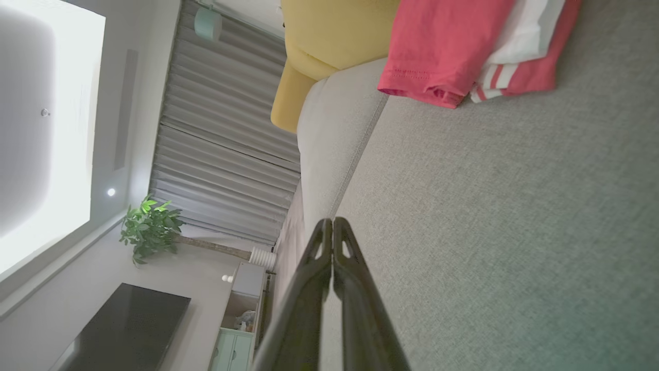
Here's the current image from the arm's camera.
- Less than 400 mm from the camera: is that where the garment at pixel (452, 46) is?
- Yes
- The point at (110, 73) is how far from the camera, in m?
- That's 2.560 m.
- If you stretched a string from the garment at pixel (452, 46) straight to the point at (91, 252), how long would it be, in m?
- 3.906 m or so.
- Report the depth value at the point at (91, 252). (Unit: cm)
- Estimated at 280.2 cm.
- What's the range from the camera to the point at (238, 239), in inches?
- Depth: 162.0 in.
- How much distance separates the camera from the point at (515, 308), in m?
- 0.125 m.
